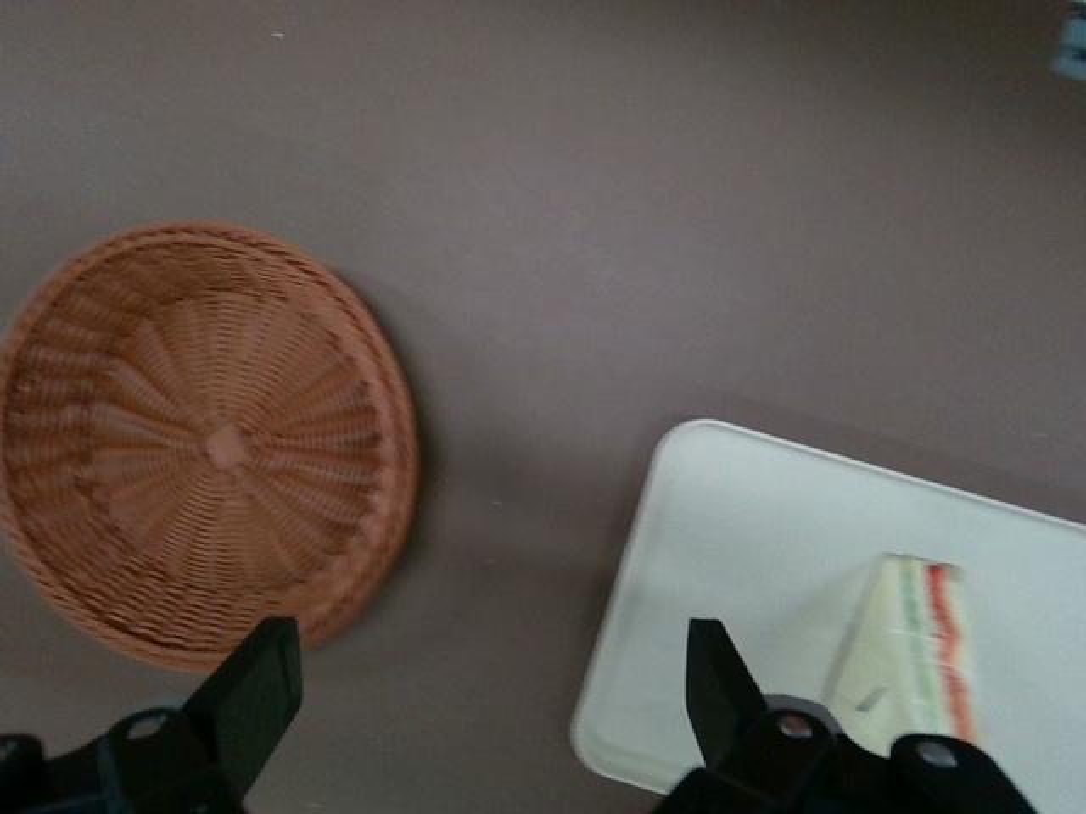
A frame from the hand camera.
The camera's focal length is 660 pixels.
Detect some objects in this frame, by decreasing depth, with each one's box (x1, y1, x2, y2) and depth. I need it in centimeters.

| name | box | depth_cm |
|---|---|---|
| brown wicker basket | [0, 222, 417, 670] | 46.2 |
| white plastic tray | [572, 421, 1086, 814] | 45.1 |

